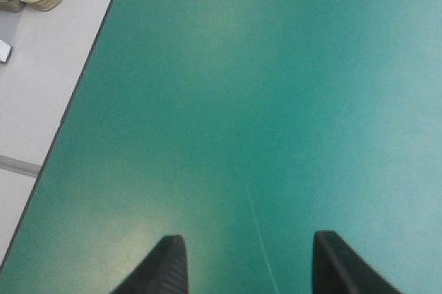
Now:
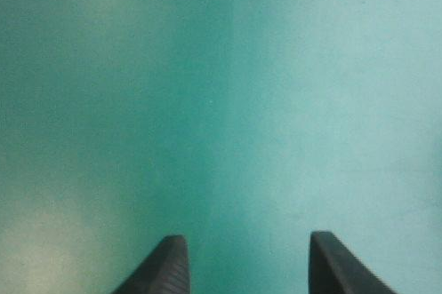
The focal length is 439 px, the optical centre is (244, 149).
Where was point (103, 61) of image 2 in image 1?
[247, 79]
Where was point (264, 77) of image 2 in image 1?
[393, 101]
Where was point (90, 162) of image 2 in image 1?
[229, 165]
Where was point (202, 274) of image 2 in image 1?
hidden
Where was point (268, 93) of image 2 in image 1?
[395, 116]
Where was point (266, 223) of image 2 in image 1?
[386, 238]
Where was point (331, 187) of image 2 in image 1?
out of view
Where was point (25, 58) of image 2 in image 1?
[183, 73]
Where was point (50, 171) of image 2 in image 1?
[196, 170]
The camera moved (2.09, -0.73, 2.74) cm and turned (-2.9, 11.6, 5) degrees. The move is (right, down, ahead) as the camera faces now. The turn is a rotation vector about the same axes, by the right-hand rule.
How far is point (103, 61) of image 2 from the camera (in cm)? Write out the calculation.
Same point in image 1: (247, 79)
Lens distortion: small
Corrected for the turn = (247, 79) rotated by (2.9, -11.6, -5) degrees = (149, 58)
Disparity in x = 149 - 103 = 46 px
Pixels from centre = 149 - 244 = -95 px
Depth = (focal length × move right - pixels from centre × move ahead) / disparity = (439 × 2.09 - (-95) × 2.74) / 46 = (917.51 - (-260.3)) / 46 = 1177.81 / 46 = 25.6 cm
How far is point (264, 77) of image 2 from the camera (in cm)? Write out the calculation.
Same point in image 1: (393, 101)
Lens distortion: small
Corrected for the turn = (393, 101) rotated by (2.9, -11.6, -5) degrees = (294, 72)
Disparity in x = 294 - 264 = 30 px
Pixels from centre = 294 - 244 = 50 px
Depth = (focal length × move right - pixels from centre × move ahead) / disparity = (439 × 2.09 - 50 × 2.74) / 30 = (917.51 - 137) / 30 = 780.51 / 30 = 26.0 cm
